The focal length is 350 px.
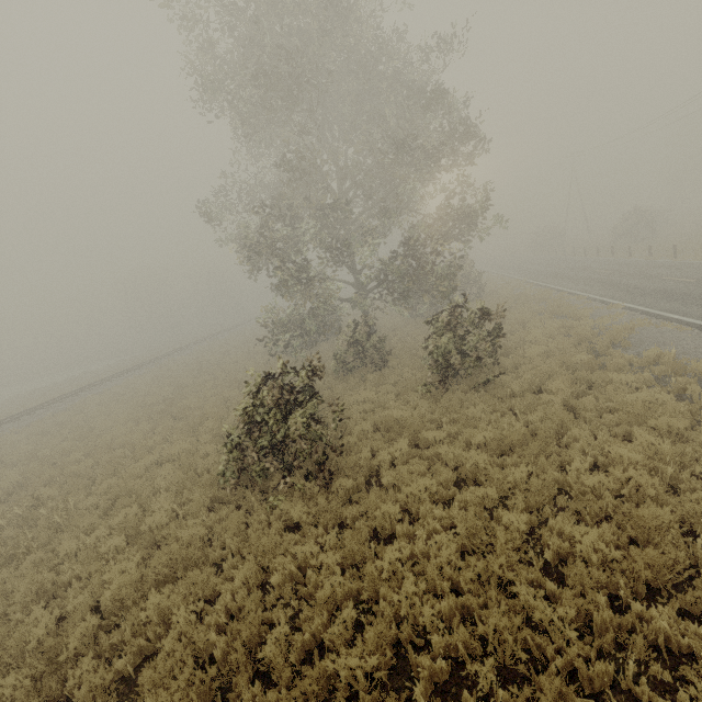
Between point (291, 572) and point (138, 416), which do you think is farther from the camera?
point (138, 416)

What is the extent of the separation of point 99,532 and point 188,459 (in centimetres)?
297

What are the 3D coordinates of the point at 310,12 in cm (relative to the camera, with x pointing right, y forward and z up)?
(-156, 1372, 1323)

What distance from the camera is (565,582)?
17.0 ft

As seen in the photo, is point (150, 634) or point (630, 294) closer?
point (150, 634)

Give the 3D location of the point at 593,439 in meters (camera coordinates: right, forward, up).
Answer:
(5.24, 7.57, -1.90)

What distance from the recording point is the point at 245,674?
15.5ft

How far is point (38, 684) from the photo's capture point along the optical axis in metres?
4.98

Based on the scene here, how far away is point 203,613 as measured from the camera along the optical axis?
5.91m

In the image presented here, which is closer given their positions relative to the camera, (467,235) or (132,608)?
(132,608)

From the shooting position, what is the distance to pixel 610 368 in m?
10.4

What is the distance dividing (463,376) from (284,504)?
25.6 feet

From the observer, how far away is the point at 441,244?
16188mm

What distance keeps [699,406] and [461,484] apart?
18.8 ft

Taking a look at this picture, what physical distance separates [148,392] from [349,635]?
22.9 meters

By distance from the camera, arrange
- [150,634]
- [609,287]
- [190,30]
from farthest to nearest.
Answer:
[609,287] > [190,30] > [150,634]

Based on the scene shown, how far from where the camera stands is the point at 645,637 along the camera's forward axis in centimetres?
420

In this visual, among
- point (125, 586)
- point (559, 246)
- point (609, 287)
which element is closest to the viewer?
point (125, 586)

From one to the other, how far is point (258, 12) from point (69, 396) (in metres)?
28.7
